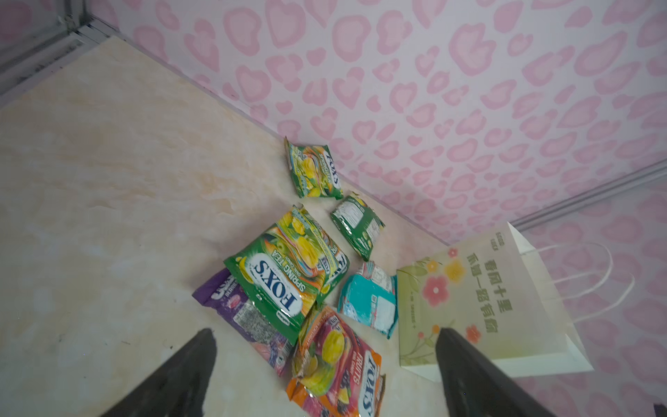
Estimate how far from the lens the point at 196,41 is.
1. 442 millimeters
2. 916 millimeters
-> 1.
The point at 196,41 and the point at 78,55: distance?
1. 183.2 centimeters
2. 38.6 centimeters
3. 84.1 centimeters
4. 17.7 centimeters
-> 4.
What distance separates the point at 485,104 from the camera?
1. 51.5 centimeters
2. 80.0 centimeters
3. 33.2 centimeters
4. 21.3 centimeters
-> 1.
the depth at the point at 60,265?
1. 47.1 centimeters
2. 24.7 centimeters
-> 2.
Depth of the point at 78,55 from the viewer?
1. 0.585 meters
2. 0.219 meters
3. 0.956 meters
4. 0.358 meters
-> 4.
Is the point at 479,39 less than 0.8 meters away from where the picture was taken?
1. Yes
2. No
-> 1.
